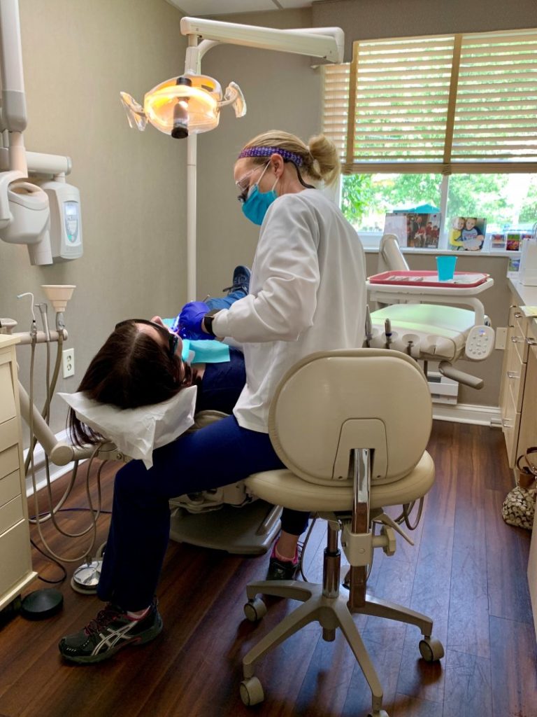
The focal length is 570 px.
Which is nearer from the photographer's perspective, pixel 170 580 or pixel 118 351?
pixel 118 351

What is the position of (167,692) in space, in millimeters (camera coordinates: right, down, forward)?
(-225, 741, 1263)

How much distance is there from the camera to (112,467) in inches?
97.7

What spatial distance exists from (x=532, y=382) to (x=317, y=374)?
1.32 metres

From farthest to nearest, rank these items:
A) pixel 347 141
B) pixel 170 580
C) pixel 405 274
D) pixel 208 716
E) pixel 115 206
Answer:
pixel 347 141 > pixel 115 206 > pixel 405 274 > pixel 170 580 > pixel 208 716

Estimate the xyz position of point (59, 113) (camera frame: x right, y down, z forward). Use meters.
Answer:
(-0.81, -0.95, 2.20)

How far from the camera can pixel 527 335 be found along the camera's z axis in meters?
2.01

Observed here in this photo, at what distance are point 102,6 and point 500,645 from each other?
271cm

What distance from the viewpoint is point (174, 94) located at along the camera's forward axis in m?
1.61

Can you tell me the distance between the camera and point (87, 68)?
7.66 ft

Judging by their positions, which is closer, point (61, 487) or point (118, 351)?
point (118, 351)

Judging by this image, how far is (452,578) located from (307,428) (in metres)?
0.99

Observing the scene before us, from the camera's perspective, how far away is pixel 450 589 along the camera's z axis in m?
1.67

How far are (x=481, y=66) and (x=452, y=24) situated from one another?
0.81 feet

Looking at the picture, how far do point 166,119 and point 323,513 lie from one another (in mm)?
1243

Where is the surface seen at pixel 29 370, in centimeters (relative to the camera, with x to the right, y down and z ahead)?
(-90, 5, 215)

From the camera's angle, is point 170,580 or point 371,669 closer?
point 371,669

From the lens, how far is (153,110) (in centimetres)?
169

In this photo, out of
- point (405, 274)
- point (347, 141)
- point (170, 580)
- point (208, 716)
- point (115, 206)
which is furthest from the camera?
point (347, 141)

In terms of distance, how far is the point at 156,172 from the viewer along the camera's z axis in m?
2.92

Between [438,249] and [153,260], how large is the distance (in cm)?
153

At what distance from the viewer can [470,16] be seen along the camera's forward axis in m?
2.76

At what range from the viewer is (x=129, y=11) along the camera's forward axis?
2.58 metres
